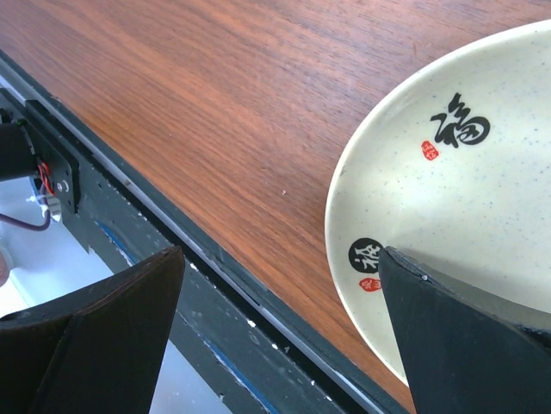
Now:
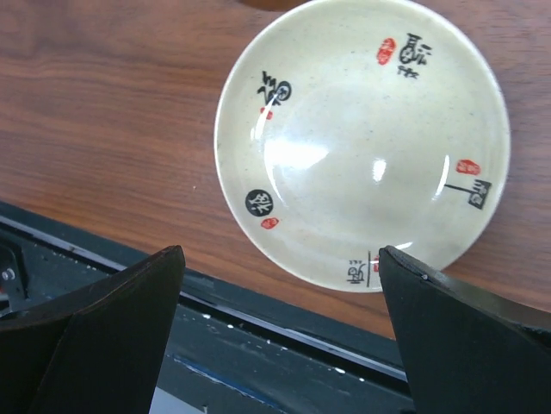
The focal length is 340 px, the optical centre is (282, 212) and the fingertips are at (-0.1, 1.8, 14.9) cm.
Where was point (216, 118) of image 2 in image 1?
[353, 135]
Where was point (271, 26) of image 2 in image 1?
[522, 30]
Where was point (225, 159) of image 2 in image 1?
[345, 191]
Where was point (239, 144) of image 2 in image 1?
[371, 177]
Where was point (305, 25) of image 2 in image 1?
out of view
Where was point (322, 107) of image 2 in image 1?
[530, 179]
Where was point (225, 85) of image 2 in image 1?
[387, 96]
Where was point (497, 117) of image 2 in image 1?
out of view
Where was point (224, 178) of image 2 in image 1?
[333, 214]
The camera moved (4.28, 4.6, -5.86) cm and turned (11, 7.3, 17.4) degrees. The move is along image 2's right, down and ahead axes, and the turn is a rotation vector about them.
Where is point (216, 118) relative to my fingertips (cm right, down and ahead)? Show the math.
In image 1: (353, 135)
Lens distortion: small
With the camera's turn undone = (353, 135) rotated by (-11, -7.3, -17.4) degrees = (292, 191)
Shift in x = 292 - 216 = 76 px
Pixels from centre = 292 - 282 = 10 px
Depth = (focal length × move right - pixels from centre × move ahead) / shift = (340 × 4.28 - 10 × (-5.86)) / 76 = (1455.2 - (-58.6)) / 76 = 1513.8 / 76 = 19.9 cm
Right of the camera = (x - centre x) × depth / focal length = (216 - 282) × 19.9 / 340 = -3.9 cm
Down from the camera = (y - centre y) × depth / focal length = (118 - 212) × 19.9 / 340 = -5.5 cm
Offset = (right, down, depth) - fingertips = (-3.9, -5.5, 19.9) - (-0.1, 1.8, 14.9) = (-3.8, -7.3, 5.0) cm
Between the fingers? no
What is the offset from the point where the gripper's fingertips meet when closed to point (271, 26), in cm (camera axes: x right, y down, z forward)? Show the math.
In image 1: (522, 30)
Lens distortion: small
With the camera's turn undone = (522, 30) rotated by (-11, -7.3, -17.4) degrees = (400, 68)
Shift in x = 400 - 271 = 129 px
Pixels from centre = 400 - 282 = 118 px
Depth = (focal length × move right - pixels from centre × move ahead) / shift = (340 × 4.28 - 118 × (-5.86)) / 129 = (1455.2 - (-691.48)) / 129 = 2146.68 / 129 = 16.6 cm
Right of the camera = (x - centre x) × depth / focal length = (271 - 282) × 16.6 / 340 = -0.5 cm
Down from the camera = (y - centre y) × depth / focal length = (26 - 212) × 16.6 / 340 = -9.1 cm
Offset = (right, down, depth) - fingertips = (-0.5, -9.1, 16.6) - (-0.1, 1.8, 14.9) = (-0.4, -10.9, 1.7) cm
Between the fingers? no
